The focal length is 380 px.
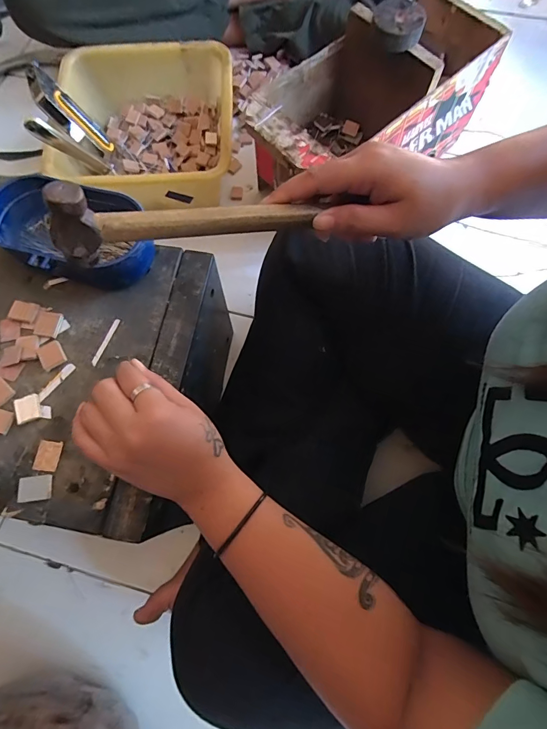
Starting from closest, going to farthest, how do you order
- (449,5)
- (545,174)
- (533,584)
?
(533,584)
(545,174)
(449,5)

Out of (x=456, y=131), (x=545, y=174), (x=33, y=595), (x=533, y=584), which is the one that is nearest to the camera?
(x=533, y=584)

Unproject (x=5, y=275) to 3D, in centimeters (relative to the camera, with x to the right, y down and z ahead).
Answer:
(-27.0, -9.0, 37.9)

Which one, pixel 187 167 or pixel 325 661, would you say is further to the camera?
pixel 187 167

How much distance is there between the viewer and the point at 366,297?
1.335 feet

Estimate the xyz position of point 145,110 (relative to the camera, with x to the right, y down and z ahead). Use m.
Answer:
(-0.223, -0.445, 0.656)

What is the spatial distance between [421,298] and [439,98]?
1.056ft

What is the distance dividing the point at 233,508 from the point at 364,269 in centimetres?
26.6

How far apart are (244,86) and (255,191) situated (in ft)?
0.757

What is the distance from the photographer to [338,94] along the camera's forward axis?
1.942ft

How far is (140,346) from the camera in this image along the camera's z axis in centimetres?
35.9

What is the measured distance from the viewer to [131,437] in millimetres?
250

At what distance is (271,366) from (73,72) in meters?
0.601

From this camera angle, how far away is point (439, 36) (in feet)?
1.861

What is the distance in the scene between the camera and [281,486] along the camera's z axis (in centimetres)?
43.5

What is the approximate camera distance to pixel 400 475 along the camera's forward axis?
1.503ft

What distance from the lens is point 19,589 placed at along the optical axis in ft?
1.531

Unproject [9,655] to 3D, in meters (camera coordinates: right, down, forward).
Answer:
(-0.319, 0.352, 0.454)

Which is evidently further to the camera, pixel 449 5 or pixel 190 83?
pixel 190 83

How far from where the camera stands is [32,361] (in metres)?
0.352

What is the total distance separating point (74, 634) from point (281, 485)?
0.310 meters

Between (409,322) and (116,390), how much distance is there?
302 millimetres

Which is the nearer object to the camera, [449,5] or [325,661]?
[325,661]
